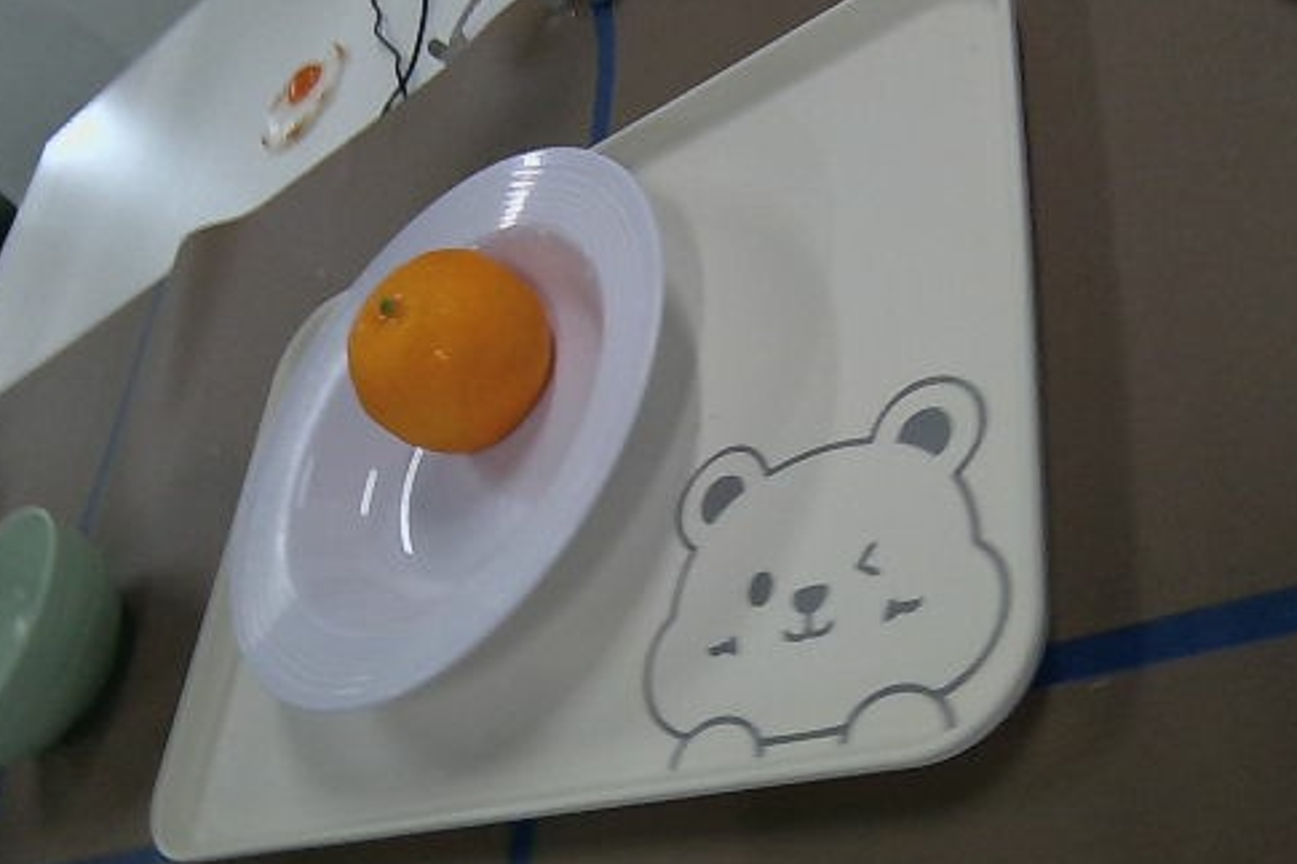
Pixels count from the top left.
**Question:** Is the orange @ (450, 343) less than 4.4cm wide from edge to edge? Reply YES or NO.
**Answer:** NO

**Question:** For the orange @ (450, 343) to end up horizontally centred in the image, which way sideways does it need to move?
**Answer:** Right

